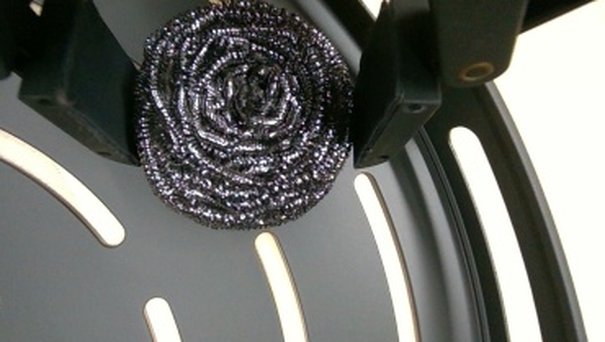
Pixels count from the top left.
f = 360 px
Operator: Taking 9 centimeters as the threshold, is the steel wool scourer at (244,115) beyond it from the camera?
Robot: no
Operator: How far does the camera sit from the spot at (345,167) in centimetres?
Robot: about 12.8 centimeters
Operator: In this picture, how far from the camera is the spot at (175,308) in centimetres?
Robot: about 11.2 centimeters
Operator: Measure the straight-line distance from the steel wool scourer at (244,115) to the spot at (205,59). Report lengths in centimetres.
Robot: about 1.4 centimeters
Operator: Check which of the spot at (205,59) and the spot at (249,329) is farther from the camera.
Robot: the spot at (249,329)
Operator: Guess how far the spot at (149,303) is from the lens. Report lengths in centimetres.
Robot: about 11.1 centimeters
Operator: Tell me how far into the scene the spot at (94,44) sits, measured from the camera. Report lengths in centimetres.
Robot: about 6.7 centimeters
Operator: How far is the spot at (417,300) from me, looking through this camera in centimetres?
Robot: about 13.0 centimeters
